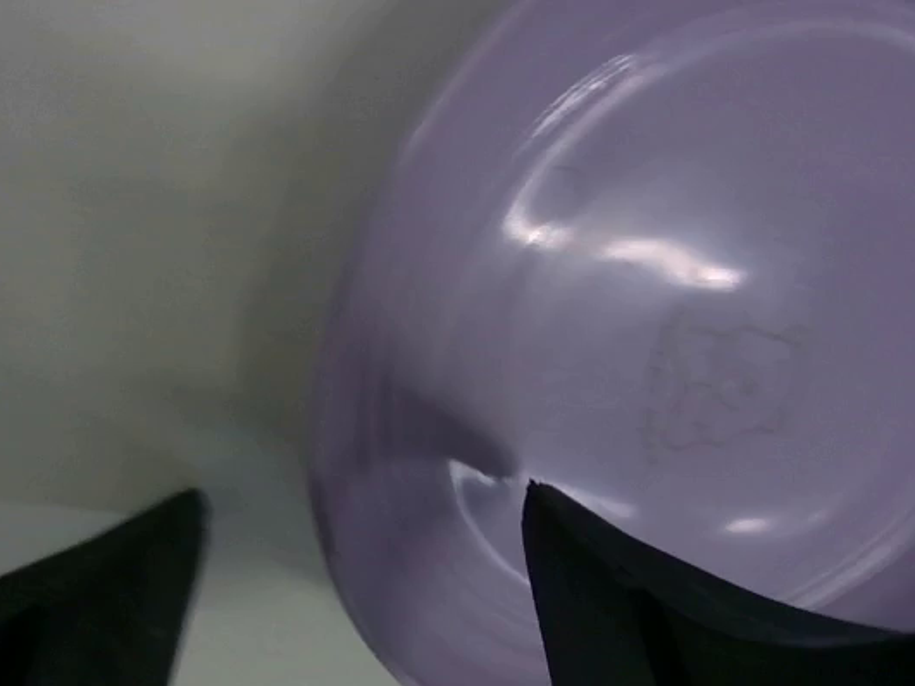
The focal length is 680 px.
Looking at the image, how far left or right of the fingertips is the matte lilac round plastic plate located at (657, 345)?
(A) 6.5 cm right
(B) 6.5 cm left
A
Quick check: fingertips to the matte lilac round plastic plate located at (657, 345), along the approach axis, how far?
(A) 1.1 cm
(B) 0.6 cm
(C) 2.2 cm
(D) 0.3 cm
C
